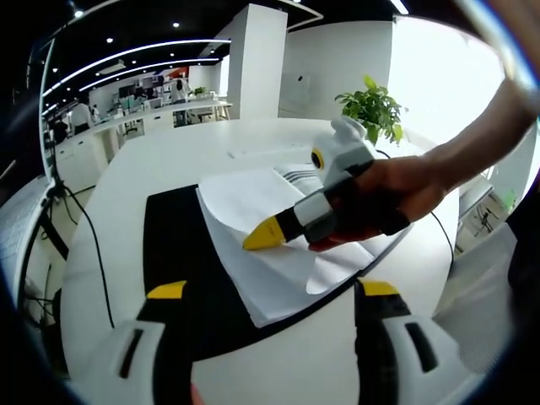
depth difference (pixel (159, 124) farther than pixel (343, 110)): 89 cm
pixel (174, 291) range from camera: 8 cm
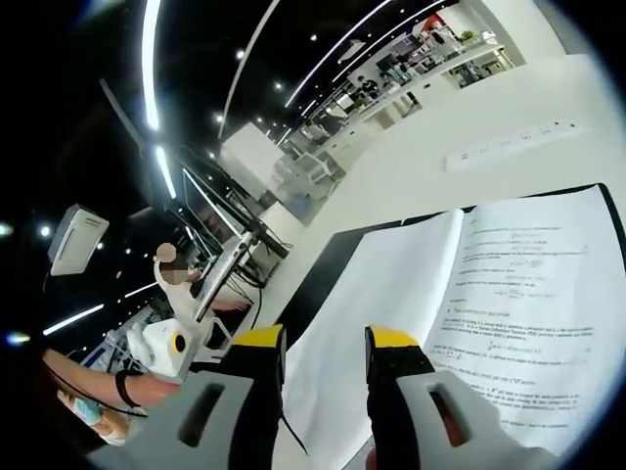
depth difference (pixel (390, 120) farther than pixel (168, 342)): 232 cm
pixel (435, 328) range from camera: 14 cm
